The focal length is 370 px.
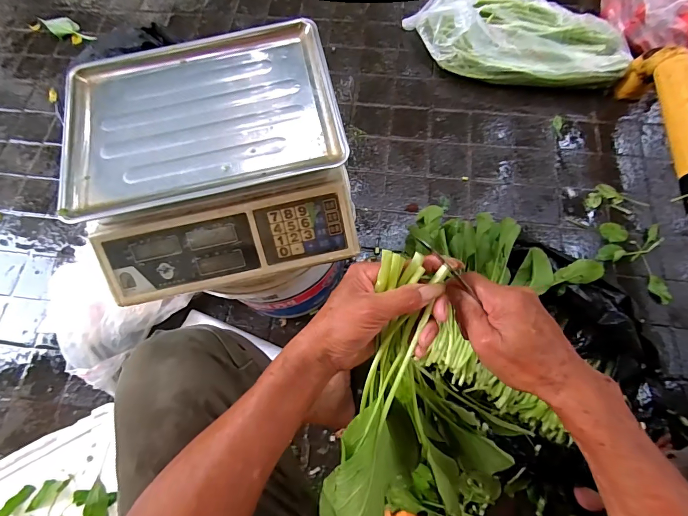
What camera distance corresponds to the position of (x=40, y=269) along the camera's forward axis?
0.91 m

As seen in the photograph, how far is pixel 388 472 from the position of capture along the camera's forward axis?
32.7cm

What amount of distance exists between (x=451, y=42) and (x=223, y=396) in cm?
106.7

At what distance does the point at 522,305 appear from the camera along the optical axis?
0.29m

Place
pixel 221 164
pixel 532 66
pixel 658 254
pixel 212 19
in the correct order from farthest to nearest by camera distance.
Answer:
pixel 212 19 → pixel 532 66 → pixel 658 254 → pixel 221 164

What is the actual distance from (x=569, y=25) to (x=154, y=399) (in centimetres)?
128.6

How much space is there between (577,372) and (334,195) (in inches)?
12.05

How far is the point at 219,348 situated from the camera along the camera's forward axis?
37.3cm

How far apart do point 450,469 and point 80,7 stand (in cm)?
173.9

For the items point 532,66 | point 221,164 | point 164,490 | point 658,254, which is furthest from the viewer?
point 532,66

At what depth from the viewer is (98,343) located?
76.0cm

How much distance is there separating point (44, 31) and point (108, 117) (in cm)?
110.8

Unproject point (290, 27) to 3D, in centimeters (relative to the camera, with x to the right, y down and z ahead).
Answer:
(-7.3, -31.7, 50.4)

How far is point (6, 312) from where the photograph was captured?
877 mm

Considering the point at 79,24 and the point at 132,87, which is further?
the point at 79,24

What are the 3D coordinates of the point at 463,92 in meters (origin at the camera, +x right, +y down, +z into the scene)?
(0.339, -0.474, 1.048)

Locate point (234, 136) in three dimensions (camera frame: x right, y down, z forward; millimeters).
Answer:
(-137, -153, 464)

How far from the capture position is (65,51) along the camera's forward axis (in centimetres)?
118.1

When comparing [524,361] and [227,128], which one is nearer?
[524,361]

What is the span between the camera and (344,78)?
1038 mm

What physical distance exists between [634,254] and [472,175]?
0.41 meters

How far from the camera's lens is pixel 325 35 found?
1117mm
